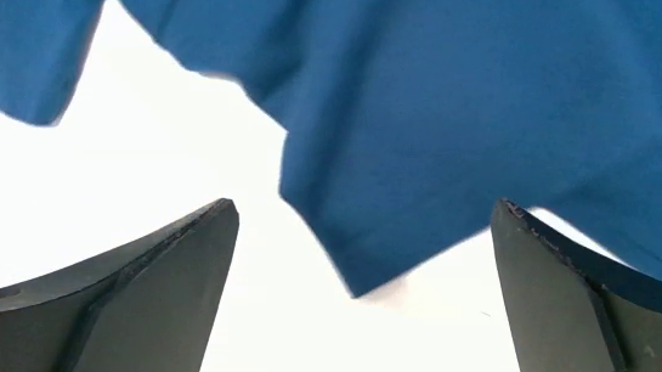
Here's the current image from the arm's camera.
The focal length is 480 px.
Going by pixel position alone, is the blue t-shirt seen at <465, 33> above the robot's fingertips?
Yep
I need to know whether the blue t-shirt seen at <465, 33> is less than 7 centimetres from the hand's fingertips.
Nope
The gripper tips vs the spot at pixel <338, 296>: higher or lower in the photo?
Higher
